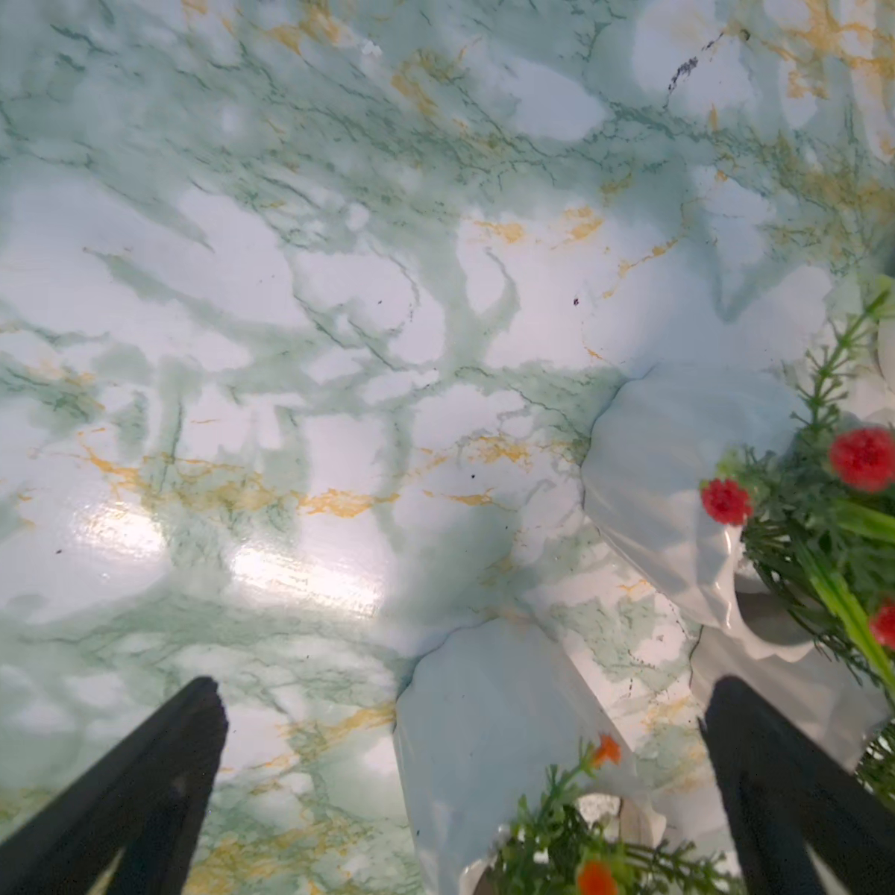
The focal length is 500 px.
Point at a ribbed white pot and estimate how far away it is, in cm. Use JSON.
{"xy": [499, 710], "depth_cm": 18.5}
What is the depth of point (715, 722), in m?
0.093
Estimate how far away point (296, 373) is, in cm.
18.2
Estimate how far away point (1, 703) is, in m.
0.178
